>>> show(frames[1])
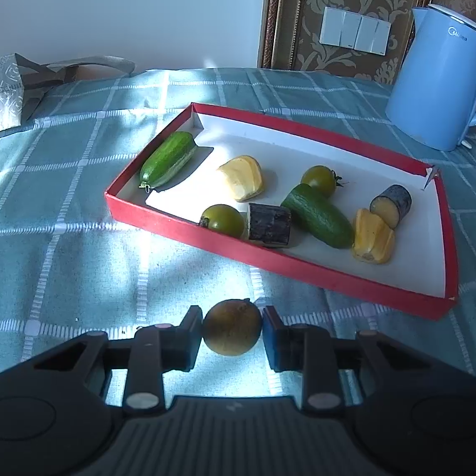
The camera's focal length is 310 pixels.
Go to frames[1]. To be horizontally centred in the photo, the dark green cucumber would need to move left.
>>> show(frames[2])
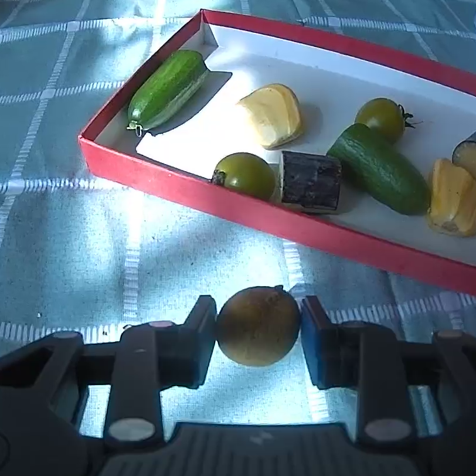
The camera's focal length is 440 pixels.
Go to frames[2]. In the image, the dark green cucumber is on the right.
